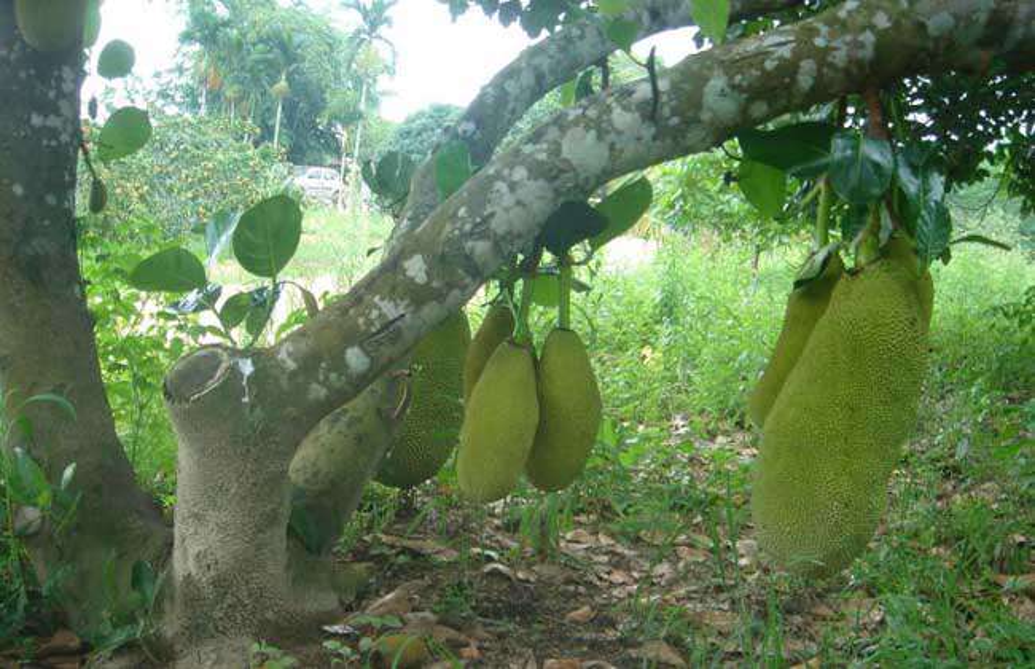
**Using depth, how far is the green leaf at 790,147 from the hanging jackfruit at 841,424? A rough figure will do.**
0.5 metres

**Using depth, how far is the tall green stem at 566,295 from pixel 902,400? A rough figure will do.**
0.6 metres

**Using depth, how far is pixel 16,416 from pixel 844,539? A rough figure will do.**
1.5 metres

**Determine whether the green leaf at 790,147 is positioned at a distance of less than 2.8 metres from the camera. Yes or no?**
yes

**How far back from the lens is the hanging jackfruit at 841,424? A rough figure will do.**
2.1 metres

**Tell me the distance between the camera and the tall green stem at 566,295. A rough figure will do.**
2.5 metres

